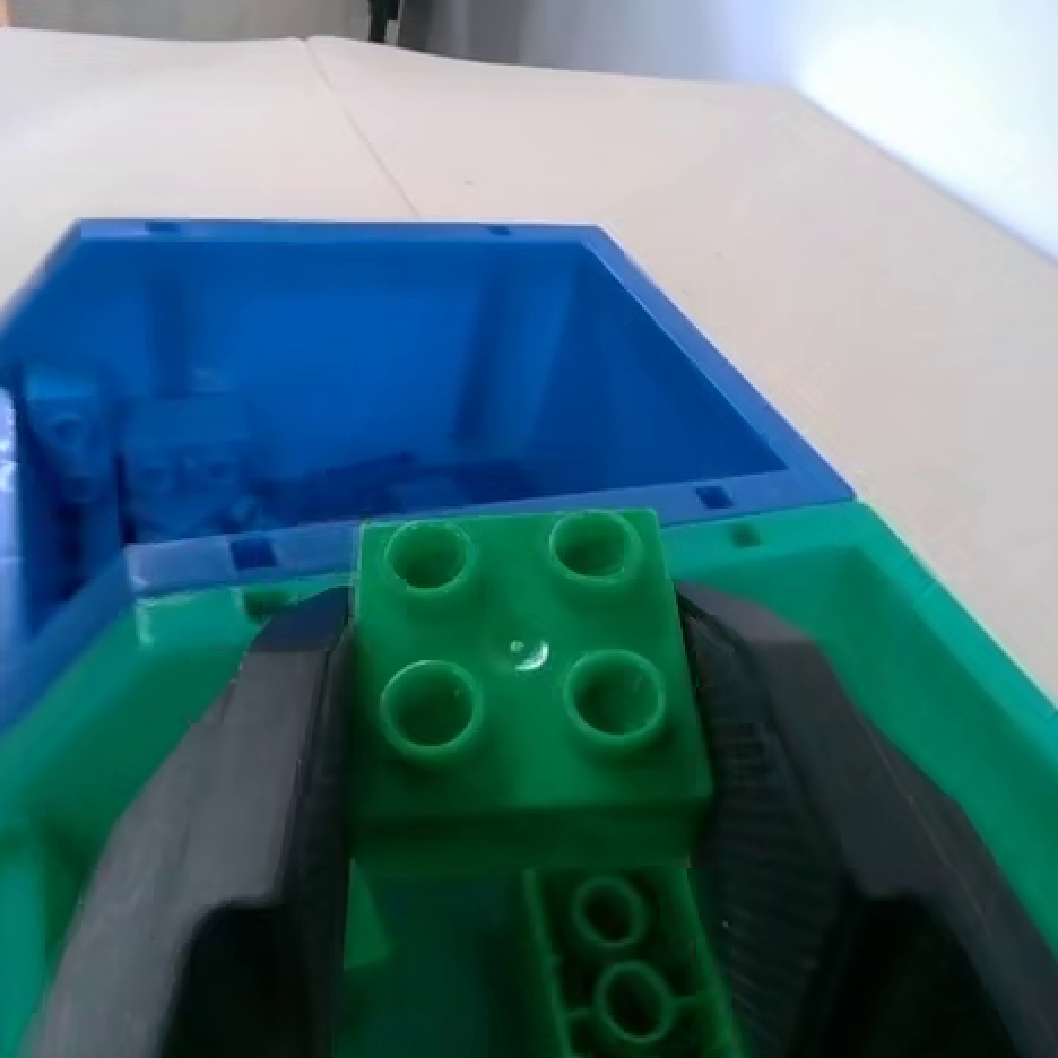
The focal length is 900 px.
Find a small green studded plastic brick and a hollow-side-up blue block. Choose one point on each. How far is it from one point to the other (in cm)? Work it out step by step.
Small green studded plastic brick: pixel (527, 735), depth ≈ 7.9 cm
Hollow-side-up blue block: pixel (191, 408), depth ≈ 22.9 cm
Offset in the image plane ≈ 9.2 cm
Depth offset = 22.9 - 7.9 = 15.0 cm
Straight-line distance = √(offset in the image plane² + depth offset²) = √(9.2² + 15.0²) = 17.6 cm
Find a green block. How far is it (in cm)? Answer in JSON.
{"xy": [631, 1004], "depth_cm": 15.3}
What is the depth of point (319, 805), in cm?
6.5
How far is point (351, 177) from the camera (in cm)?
46.6
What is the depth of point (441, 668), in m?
0.080
